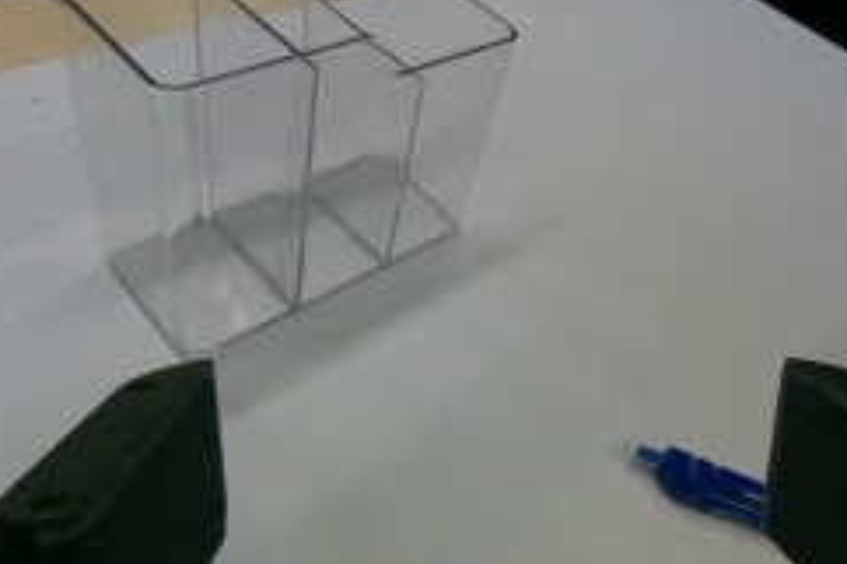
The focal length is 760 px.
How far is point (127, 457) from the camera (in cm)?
7.3
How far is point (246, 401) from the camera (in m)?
0.24
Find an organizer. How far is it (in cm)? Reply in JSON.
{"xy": [285, 61], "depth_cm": 18.5}
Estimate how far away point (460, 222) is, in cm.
30.9
